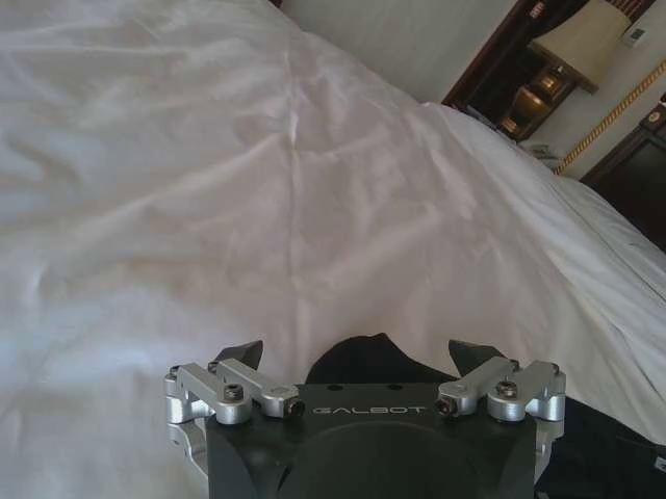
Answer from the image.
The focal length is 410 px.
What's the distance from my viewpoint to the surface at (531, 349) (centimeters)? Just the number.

53.6

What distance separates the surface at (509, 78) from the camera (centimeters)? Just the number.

328.7

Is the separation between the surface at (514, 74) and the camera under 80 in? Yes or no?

no

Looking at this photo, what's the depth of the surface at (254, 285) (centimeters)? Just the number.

31.4

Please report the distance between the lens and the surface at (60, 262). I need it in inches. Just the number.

9.4

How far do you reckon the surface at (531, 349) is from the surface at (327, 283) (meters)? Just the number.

0.328

